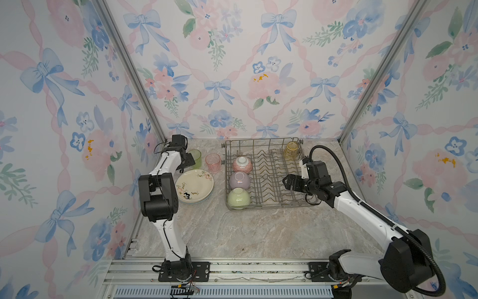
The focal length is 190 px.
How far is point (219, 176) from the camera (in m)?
1.05
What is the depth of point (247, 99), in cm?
104.3
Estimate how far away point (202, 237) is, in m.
0.84
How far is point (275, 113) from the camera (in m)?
1.12
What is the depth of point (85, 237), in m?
0.64
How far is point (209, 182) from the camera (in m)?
0.98
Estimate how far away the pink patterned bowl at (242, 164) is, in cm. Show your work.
True size: about 10.7 cm
Edge pixels: (232, 163), (251, 165)
Size in pixels = sqrt((251 - 232)^2 + (165 - 163)^2) = 19 px
Depth = focal length * true size / size in pixels = 190 * 10.7 / 19 = 107.0 cm
